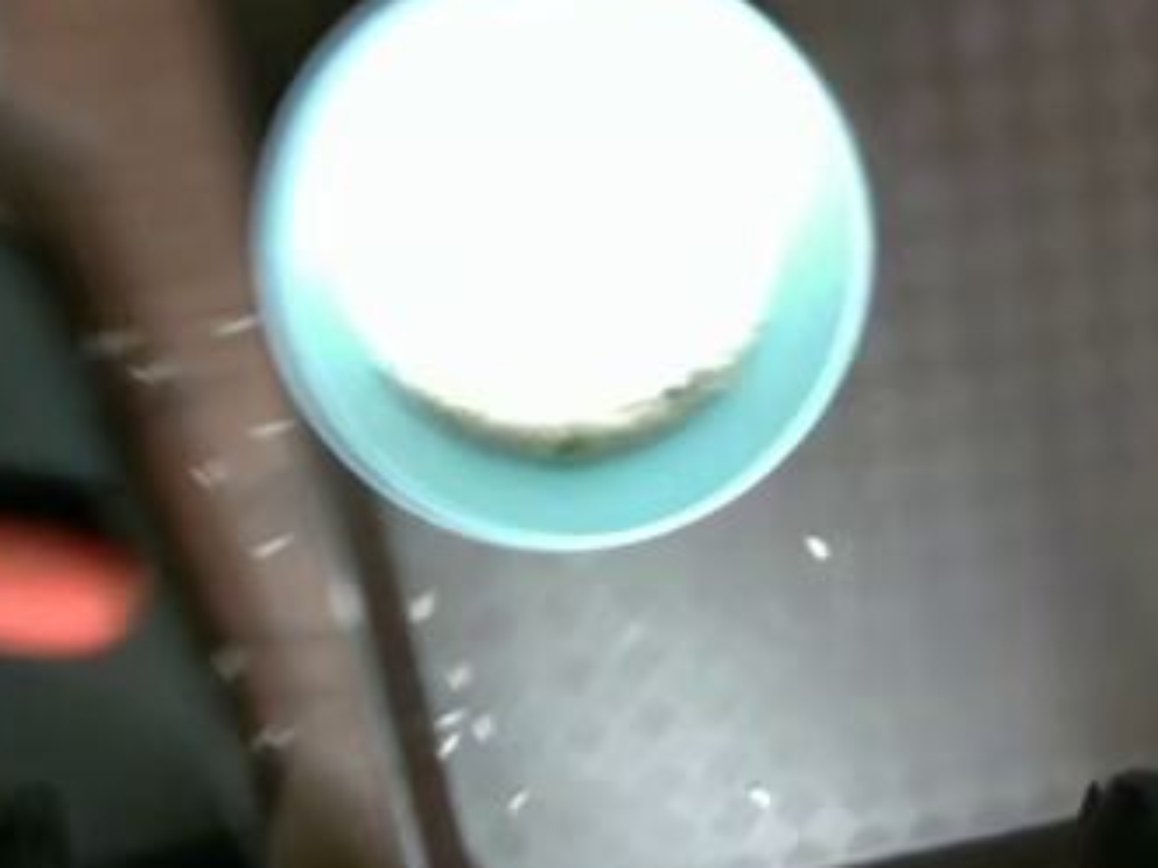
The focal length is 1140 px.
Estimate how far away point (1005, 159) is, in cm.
27.6
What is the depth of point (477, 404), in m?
0.266
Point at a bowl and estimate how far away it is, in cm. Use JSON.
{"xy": [428, 82], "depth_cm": 22.9}
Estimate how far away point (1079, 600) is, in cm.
30.5
